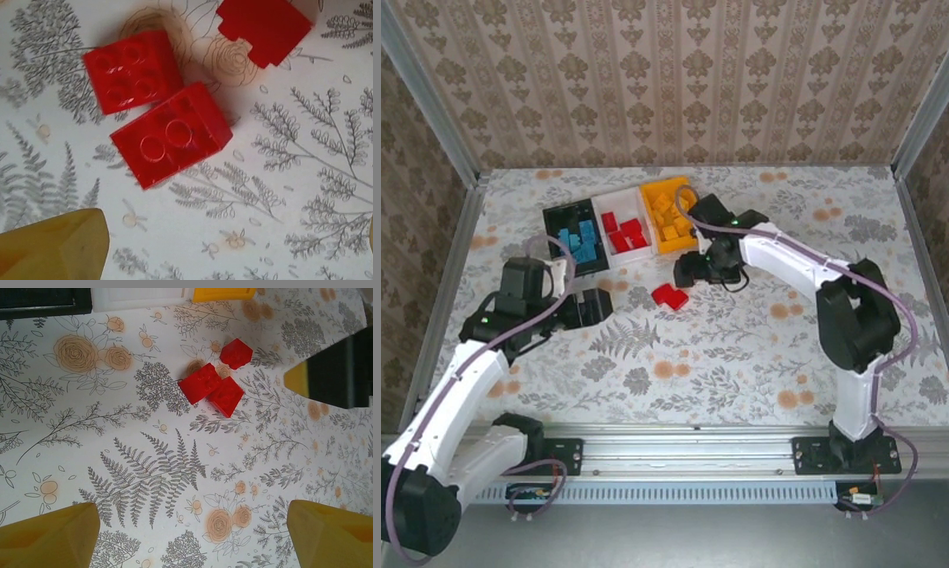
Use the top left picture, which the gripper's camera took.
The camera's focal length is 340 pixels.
Teleop check — nudging the hand 0.2 m forward, would it still be short of the loose red legos located at (170, 135)? No.
How far to the left or right of where the gripper is pointing is the loose red legos located at (170, 135)? In metres, please. Digits only. Positive means right. -0.030
